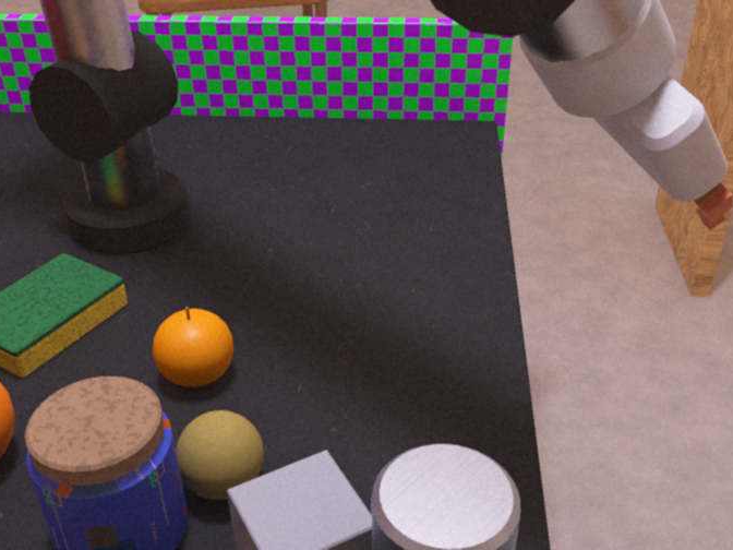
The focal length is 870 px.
For this image, is the jar near [106, 467] less than 24 cm away from the camera?
A) No
B) Yes
Answer:
A) No
Is the sponge near [41, 313] further away from the camera than the ball near [218, 453]?
A) Yes
B) No
Answer:
A) Yes
Compute the depth difference, the surface at [417, 394] minus the surface at [206, 419].
A) 19.7 cm
B) 9.8 cm
C) 79.6 cm
D) 39.7 cm
Answer:
B) 9.8 cm
What's the distance between the ball near [218, 453] and the sponge near [41, 313]?
A) 36.0 cm
B) 24.0 cm
Answer:
B) 24.0 cm
